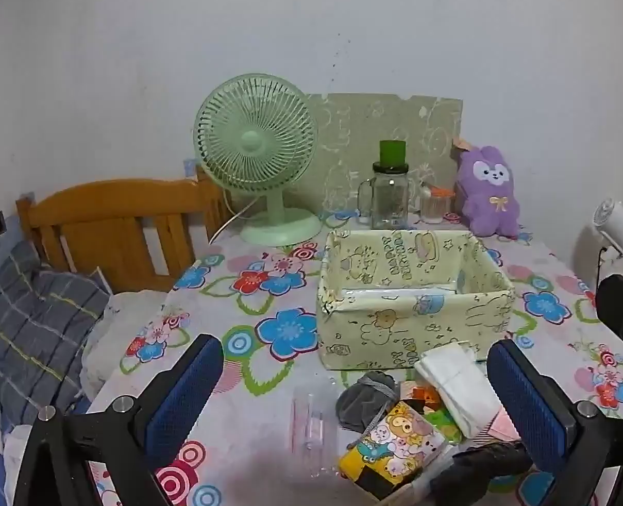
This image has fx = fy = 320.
Query: How distant is point (103, 258) from point (456, 189)? [inches]
Result: Approximately 41.8 in
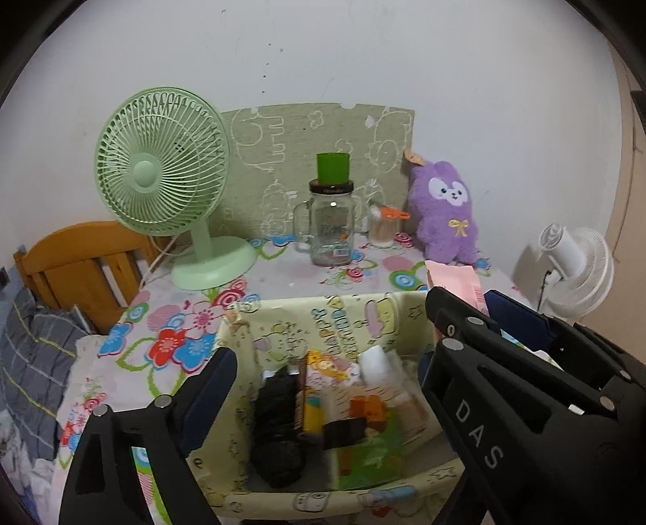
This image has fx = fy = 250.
Query: How distant is point (330, 178) from point (394, 218)? [inches]
Result: Approximately 5.5 in
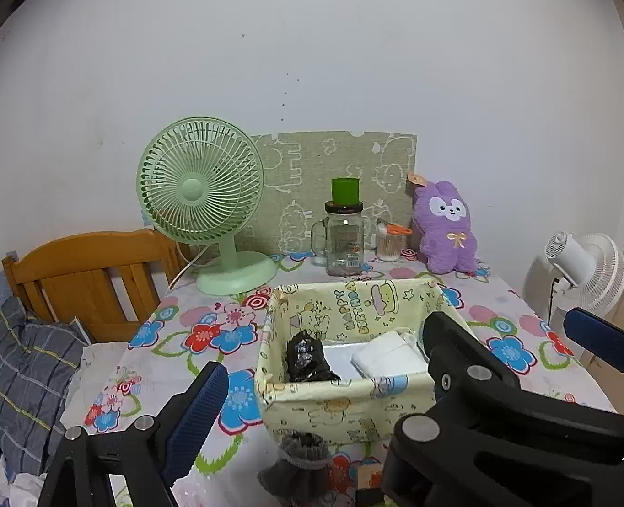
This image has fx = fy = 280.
Query: How distant is point (153, 189) from point (396, 327)? [inches]
Result: Approximately 16.6 in
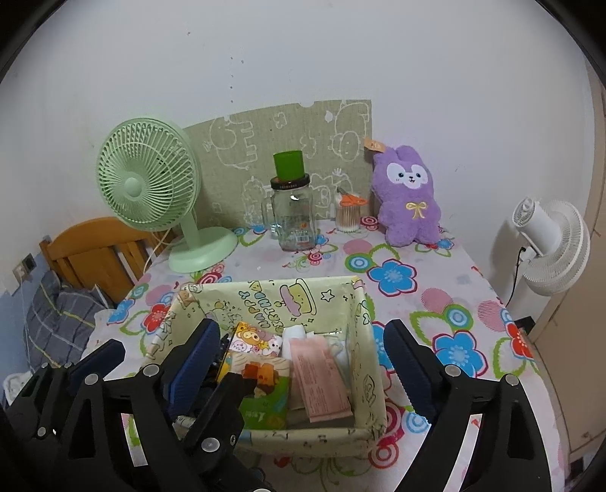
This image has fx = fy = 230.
Query: How distant is point (209, 250) from point (328, 306)? [inches]
Result: Approximately 12.8 in
